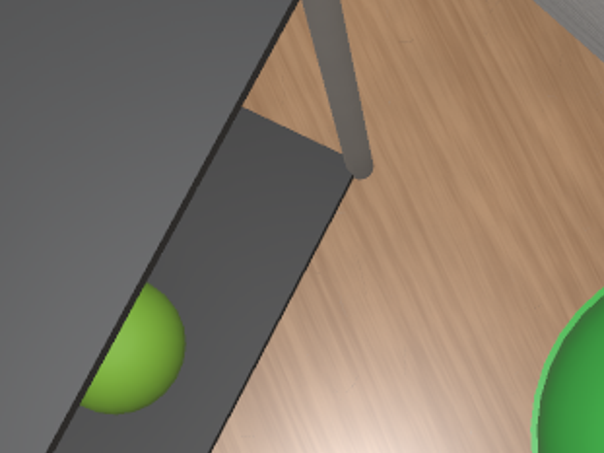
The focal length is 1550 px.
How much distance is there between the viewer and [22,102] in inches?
21.21

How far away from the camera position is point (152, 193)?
52.7 centimetres

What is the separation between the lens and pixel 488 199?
2.611 feet

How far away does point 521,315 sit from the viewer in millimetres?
781

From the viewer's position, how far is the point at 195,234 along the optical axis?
798 millimetres

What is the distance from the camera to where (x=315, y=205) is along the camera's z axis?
2.608ft

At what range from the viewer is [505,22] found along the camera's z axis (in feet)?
2.678

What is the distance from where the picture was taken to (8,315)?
0.522m

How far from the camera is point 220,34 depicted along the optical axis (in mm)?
537
